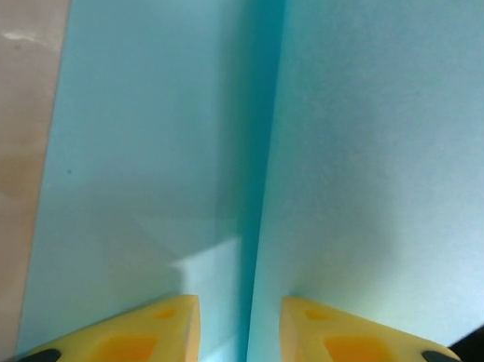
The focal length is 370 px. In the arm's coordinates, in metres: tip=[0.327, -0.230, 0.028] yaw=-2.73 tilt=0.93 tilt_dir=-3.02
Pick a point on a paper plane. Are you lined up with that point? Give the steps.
Paper plane: pixel (364, 139)
Where the gripper would land if it went straight down: (199, 283)
Gap right in the image: about 0.039 m
Gap up in the image: about 0.035 m
Image right, in the arm's axes = (cos(yaw), sin(yaw)) = (cos(-2.73), sin(-2.73)) = (-0.916, -0.400)
Image up, in the arm's axes = (-sin(yaw), cos(yaw)) = (0.400, -0.916)
Move = gap right * image right + gap up * image up = 0.039 * (-0.916, -0.400) + 0.035 * (0.400, -0.916) = (-0.022, -0.048) m
New position = tip + move = (0.327, -0.230) + (-0.022, -0.048) = (0.305, -0.278) m
Length of the move = sqrt((-0.022)^2 + (-0.048)^2) = 0.053 m
Lined up (within 0.02 m)? 0.053 >= 0.02, so no
